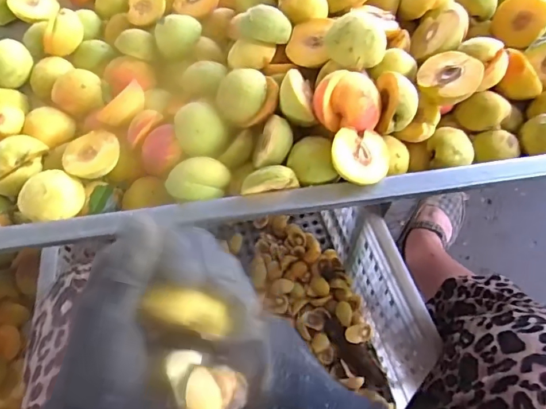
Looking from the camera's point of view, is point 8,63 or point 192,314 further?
point 8,63

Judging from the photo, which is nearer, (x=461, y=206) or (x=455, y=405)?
(x=455, y=405)

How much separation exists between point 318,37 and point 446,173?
0.20 meters

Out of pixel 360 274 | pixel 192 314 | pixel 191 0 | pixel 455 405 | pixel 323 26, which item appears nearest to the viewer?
pixel 192 314

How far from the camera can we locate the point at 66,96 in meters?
0.53

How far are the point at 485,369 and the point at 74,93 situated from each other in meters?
0.53

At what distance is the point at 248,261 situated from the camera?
0.90m

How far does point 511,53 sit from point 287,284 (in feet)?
1.74

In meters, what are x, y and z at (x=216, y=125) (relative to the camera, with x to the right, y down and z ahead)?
(-0.060, -0.084, 0.481)

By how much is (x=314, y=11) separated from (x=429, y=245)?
44.1 centimetres

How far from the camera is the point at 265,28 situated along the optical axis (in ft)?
1.66

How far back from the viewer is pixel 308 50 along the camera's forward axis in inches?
19.78

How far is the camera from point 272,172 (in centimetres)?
43.2

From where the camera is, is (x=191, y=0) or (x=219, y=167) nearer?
(x=219, y=167)

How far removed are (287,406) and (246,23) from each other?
39.7cm

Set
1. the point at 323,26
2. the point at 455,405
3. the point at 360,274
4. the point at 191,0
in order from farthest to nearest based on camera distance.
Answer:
the point at 360,274 → the point at 191,0 → the point at 323,26 → the point at 455,405

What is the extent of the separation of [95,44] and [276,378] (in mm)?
488

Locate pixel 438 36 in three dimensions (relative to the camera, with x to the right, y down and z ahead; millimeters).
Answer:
(185, -188, 509)

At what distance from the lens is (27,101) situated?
1.850 ft

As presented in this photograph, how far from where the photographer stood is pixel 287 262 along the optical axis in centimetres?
86.8

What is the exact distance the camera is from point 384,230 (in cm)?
62.4

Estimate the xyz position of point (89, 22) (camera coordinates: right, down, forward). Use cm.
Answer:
(-25.0, -25.0, 61.1)

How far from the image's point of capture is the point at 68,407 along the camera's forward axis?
0.850 ft
